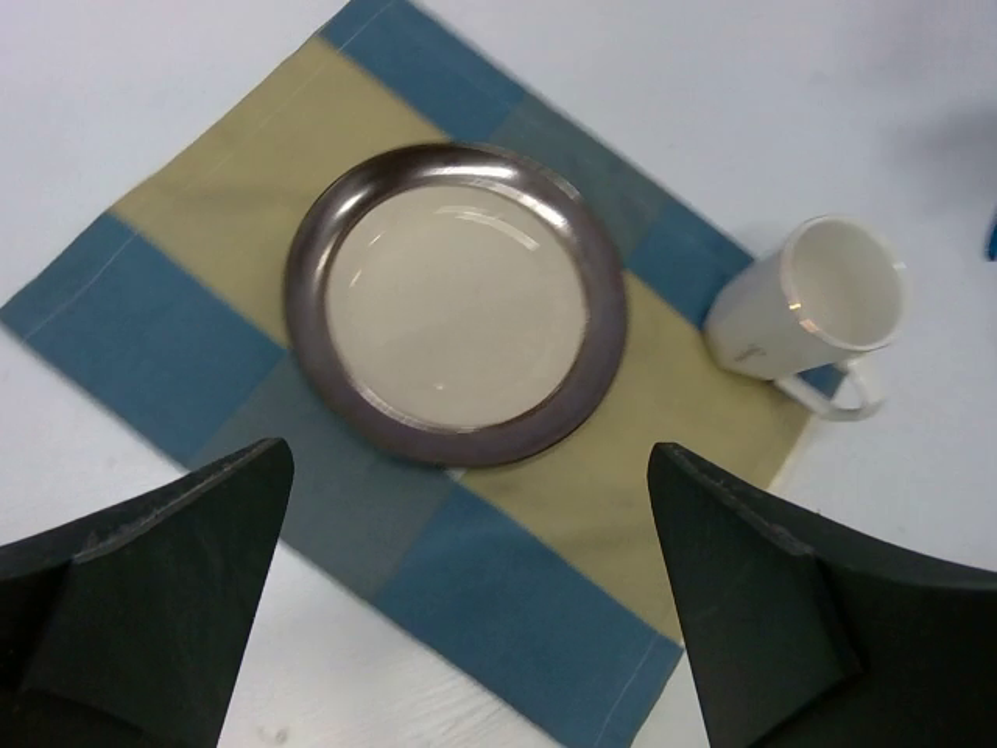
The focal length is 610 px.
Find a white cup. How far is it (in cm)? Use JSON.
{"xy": [821, 303], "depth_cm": 39.2}
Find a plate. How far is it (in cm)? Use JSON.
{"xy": [455, 299], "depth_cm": 40.9}
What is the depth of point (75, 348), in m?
0.367
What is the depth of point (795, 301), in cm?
33.6
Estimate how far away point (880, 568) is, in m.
0.070
